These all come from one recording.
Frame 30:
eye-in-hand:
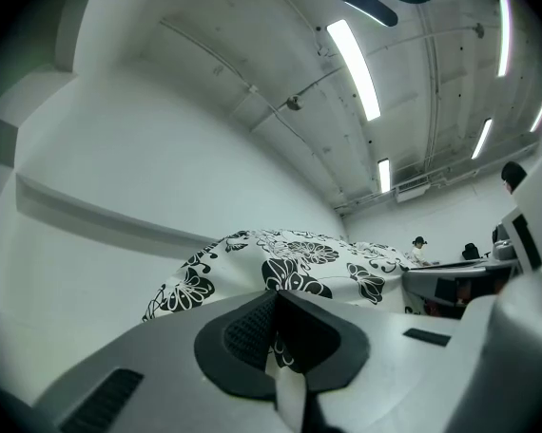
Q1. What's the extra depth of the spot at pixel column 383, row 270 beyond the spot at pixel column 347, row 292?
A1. Along the optical axis, the spot at pixel column 383, row 270 lies beyond the spot at pixel column 347, row 292 by 0.021m.

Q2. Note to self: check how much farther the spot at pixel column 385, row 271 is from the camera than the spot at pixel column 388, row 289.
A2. The spot at pixel column 385, row 271 is farther from the camera than the spot at pixel column 388, row 289 by 0.021m.

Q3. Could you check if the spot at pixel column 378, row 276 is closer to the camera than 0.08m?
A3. No

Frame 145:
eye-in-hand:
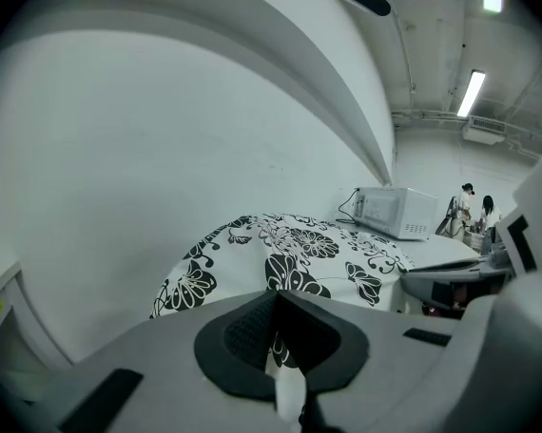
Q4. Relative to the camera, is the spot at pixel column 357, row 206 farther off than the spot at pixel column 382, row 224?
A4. Yes

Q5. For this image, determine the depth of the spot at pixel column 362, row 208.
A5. From the viewpoint of this photo, the spot at pixel column 362, row 208 is 0.852m away.

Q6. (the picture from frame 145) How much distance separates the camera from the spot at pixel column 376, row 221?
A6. The distance between the lens and the spot at pixel column 376, row 221 is 0.719m.

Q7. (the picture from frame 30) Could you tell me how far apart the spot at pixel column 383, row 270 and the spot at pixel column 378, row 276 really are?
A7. The 3D distance between the spot at pixel column 383, row 270 and the spot at pixel column 378, row 276 comes to 0.016m.

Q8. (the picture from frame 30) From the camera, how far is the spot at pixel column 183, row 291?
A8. The photo places the spot at pixel column 183, row 291 at a depth of 0.110m.

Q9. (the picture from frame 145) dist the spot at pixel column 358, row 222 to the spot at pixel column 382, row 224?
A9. The Euclidean distance from the spot at pixel column 358, row 222 to the spot at pixel column 382, row 224 measures 0.241m.

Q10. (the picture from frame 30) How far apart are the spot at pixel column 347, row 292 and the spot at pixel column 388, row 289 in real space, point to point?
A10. Going straight from the spot at pixel column 347, row 292 to the spot at pixel column 388, row 289 covers 0.055m.

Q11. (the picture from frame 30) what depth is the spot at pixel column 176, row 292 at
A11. The distance between the lens and the spot at pixel column 176, row 292 is 0.107m.

